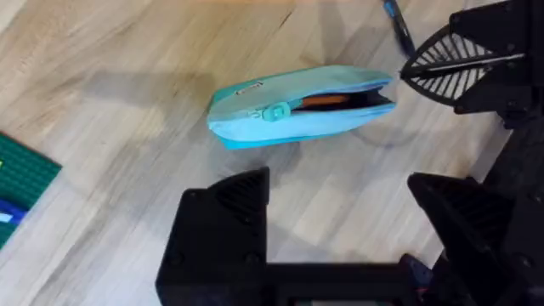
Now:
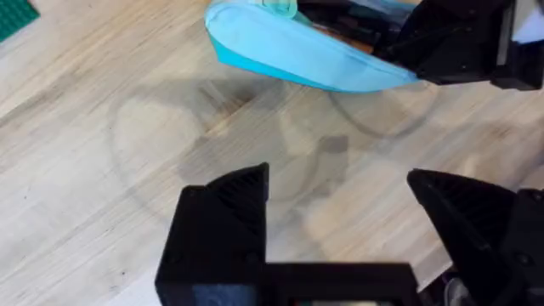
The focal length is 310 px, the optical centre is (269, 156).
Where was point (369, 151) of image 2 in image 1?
[366, 172]
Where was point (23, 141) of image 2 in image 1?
[85, 278]
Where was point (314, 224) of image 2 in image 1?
[341, 246]
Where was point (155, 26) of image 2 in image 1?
[162, 140]
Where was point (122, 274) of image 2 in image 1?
out of view
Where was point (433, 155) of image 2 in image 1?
[415, 155]
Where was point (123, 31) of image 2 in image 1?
[137, 153]
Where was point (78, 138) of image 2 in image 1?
[131, 257]
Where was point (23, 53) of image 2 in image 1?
[58, 206]
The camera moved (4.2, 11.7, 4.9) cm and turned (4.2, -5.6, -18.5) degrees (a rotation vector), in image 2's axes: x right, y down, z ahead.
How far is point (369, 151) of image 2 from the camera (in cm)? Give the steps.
In image 1: (366, 172)
Lens distortion: small
Without the rotation = (366, 172) rotated by (-4.2, 5.6, 18.5) degrees = (387, 232)
Disparity in y = 232 − 151 = 81 px
Pixels from centre = 232 − 156 = 76 px
Depth = (focal length × move down − pixels from centre × move ahead) ÷ disparity = (310 × 11.7 − 76 × 4.9) ÷ 81 = (3627 − 372.4) ÷ 81 = 3254.6 ÷ 81 = 40.2 cm
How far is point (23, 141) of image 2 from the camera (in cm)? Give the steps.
In image 1: (85, 278)
Lens distortion: small
Without the rotation = (85, 278) rotated by (-4.2, 5.6, 18.5) degrees = (89, 238)
Disparity in y = 238 − 141 = 97 px
Pixels from centre = 238 − 156 = 82 px
Depth = (focal length × move down − pixels from centre × move ahead) ÷ disparity = (310 × 11.7 − 82 × 4.9) ÷ 97 = (3627 − 401.8) ÷ 97 = 3225.2 ÷ 97 = 33.2 cm
